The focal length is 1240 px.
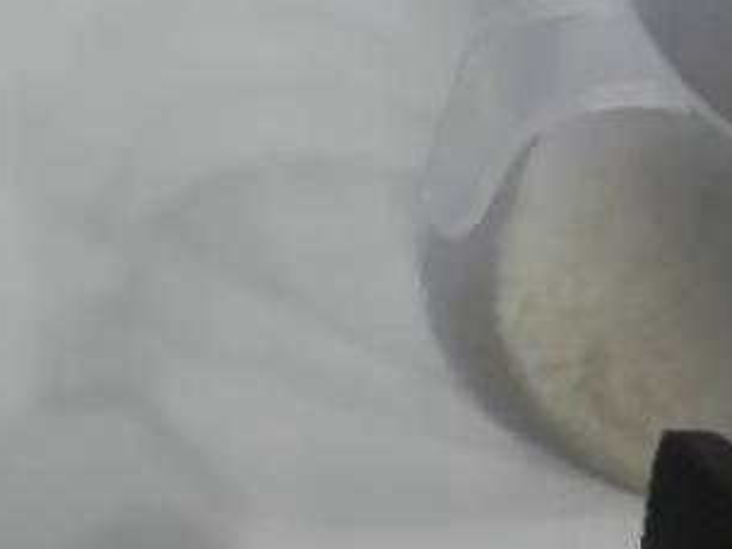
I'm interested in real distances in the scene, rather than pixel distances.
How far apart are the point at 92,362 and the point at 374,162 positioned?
69mm

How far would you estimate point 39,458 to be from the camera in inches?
7.27

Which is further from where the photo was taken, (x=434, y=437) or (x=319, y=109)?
(x=319, y=109)

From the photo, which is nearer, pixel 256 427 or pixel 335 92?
pixel 256 427

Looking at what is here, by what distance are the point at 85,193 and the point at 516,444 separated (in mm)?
85

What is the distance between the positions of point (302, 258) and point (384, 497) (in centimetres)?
4.6

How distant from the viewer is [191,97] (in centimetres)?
23.5

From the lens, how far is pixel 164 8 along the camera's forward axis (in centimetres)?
24.8

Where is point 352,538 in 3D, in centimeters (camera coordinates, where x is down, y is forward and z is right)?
(3.9, 18.8, -0.2)

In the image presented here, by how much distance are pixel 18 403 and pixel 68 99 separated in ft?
0.21

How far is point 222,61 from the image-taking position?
0.24 meters

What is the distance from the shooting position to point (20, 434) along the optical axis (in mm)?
186

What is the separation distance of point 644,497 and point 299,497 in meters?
0.06

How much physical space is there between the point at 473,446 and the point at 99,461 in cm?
5.9

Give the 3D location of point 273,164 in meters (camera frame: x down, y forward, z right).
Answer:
(-0.020, 0.229, -0.017)

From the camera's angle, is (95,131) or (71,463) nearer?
(71,463)

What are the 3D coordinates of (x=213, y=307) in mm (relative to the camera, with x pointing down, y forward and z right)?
(5, 207, -26)

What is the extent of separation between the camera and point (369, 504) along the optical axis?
19.2 cm

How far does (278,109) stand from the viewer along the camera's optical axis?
0.24 m

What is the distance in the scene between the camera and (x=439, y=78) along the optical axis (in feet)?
0.83

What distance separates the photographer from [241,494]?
188 mm
